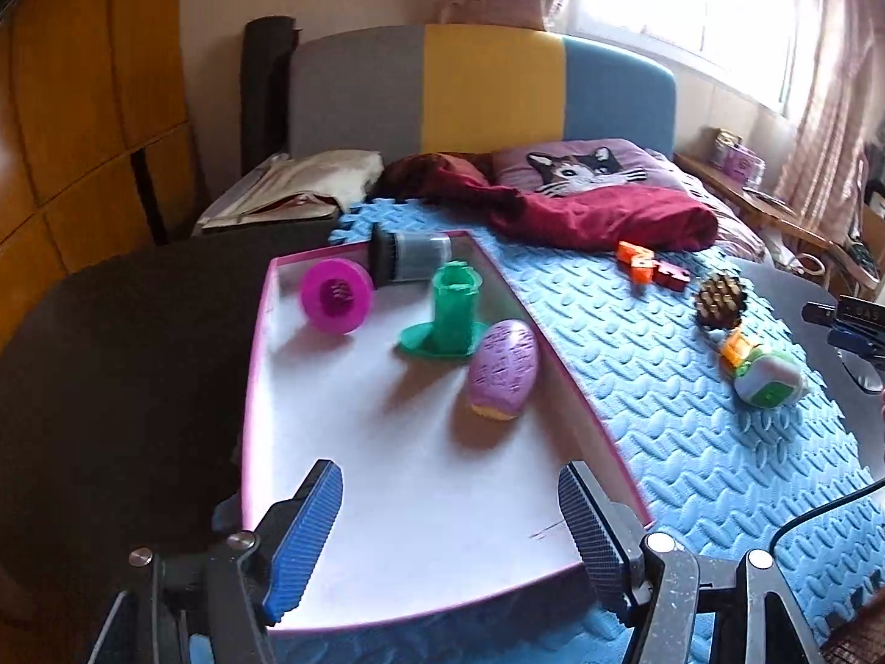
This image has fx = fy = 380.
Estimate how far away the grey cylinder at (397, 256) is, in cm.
32.1
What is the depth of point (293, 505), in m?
0.087
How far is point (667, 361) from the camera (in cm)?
27.6
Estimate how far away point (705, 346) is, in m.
0.294
